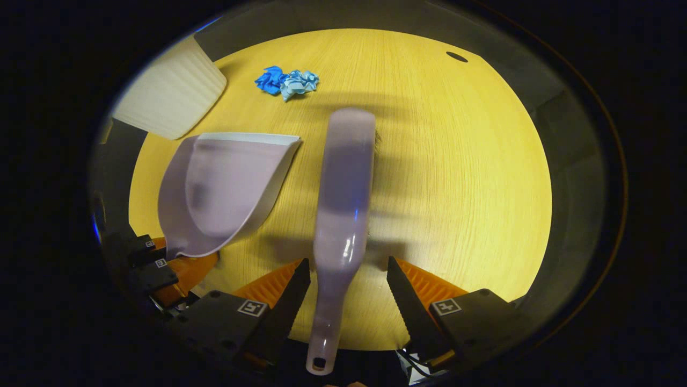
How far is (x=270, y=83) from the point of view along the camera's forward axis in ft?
0.51

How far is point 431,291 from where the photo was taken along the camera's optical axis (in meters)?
0.08

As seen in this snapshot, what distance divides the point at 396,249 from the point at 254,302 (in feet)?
0.39

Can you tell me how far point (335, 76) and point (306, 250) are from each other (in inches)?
9.12

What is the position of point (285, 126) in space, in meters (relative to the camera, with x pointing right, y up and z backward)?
(-0.065, 0.088, -0.164)

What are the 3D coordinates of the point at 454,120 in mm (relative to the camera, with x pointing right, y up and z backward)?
(123, 98, -145)

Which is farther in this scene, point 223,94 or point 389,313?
point 223,94

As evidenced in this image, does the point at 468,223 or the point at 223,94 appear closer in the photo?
the point at 468,223

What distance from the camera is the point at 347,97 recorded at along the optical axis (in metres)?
0.16

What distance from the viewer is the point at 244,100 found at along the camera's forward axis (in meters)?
0.18

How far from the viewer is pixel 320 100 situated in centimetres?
16.3

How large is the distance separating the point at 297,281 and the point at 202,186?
18.0cm

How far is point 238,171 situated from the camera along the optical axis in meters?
0.16

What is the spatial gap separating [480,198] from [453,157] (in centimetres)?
5.4

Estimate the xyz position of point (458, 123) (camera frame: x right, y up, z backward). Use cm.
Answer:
(12.7, 9.4, -14.4)

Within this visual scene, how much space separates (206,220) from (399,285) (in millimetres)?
219

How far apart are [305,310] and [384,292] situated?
0.09 meters

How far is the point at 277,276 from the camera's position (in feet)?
0.35

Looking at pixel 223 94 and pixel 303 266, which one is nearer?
pixel 303 266

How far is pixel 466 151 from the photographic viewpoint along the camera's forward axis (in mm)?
140

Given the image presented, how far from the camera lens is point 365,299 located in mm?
136
